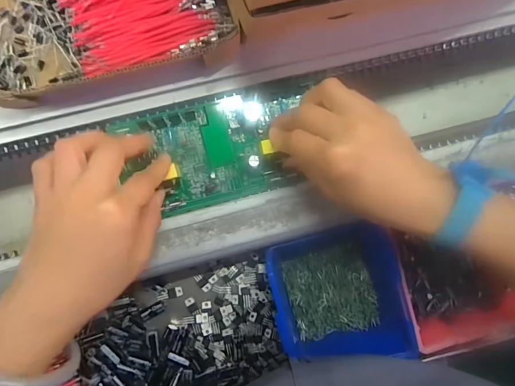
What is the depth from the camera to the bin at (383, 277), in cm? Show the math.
Edges: (271, 289), (403, 289)
Actual size across the view ≈ 13.7 cm
Apparent size = 403 − 271 = 132 px
Focal length ≈ 340 px
Distance = focal length × actual size / apparent size = 340 × 13.7 / 132 = 35.3 cm
